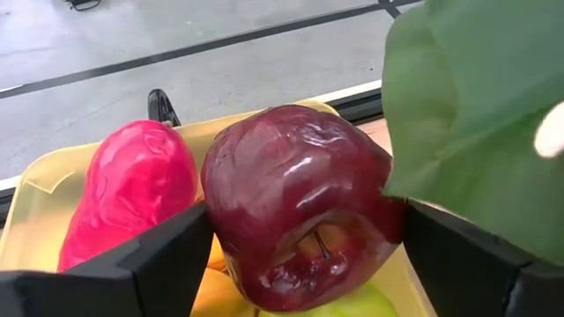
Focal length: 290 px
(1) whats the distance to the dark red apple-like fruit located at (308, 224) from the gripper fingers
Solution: approx 2.8 cm
